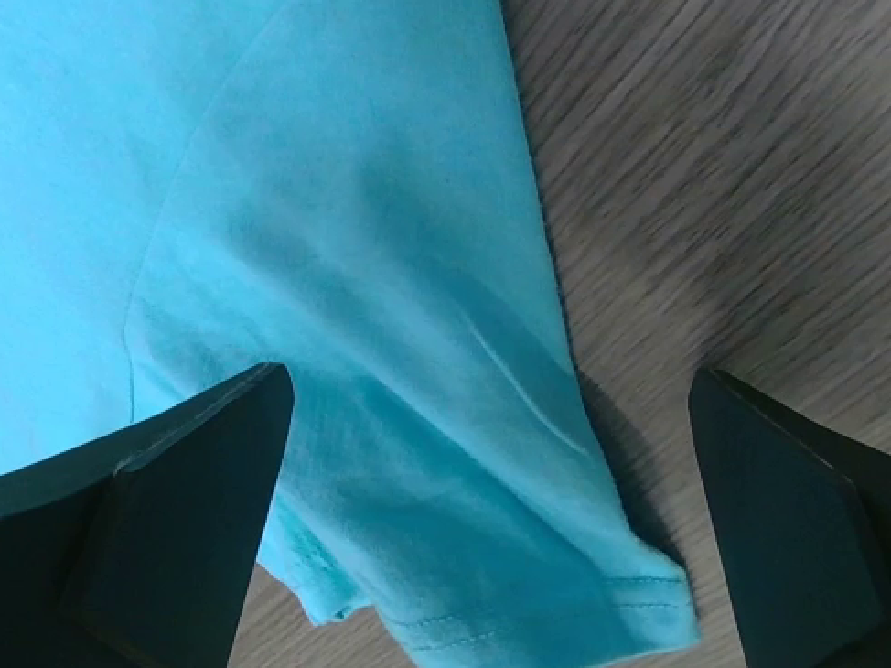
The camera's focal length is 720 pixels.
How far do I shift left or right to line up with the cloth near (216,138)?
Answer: Left: 6.1 cm.
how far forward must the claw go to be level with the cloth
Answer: 5.0 cm.
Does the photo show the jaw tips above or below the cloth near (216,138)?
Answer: Below.
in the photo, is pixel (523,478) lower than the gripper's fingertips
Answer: Yes.
